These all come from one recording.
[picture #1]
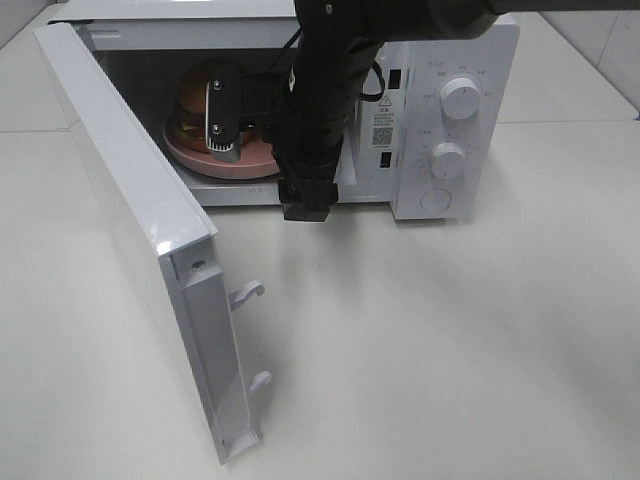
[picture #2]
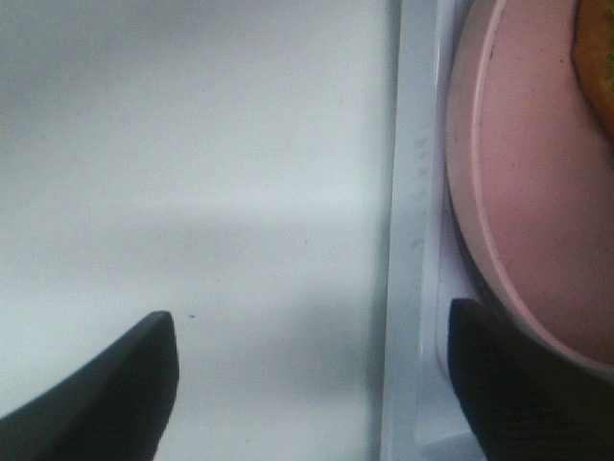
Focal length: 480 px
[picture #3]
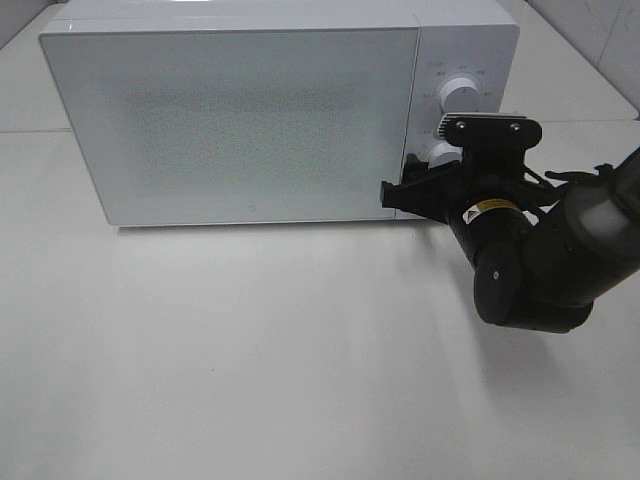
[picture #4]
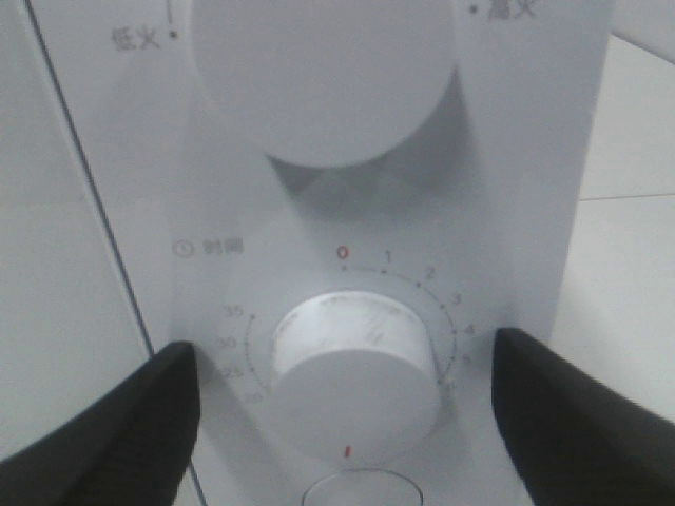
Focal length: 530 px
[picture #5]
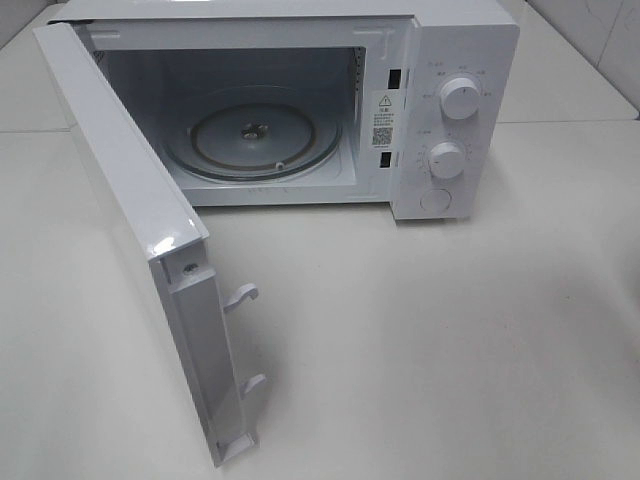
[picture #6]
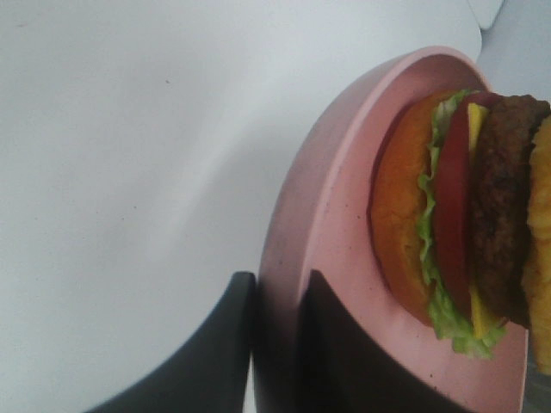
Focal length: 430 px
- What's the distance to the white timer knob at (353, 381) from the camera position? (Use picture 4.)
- About 4.2 inches.
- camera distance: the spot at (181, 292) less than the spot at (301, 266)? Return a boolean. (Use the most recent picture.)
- false
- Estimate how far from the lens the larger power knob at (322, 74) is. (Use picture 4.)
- That's 2.9 inches.
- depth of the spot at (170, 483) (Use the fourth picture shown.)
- It's 3.9 inches away.
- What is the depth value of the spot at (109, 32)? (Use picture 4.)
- That's 3.3 inches.
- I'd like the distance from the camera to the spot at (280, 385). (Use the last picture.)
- Approximately 3.9 inches.
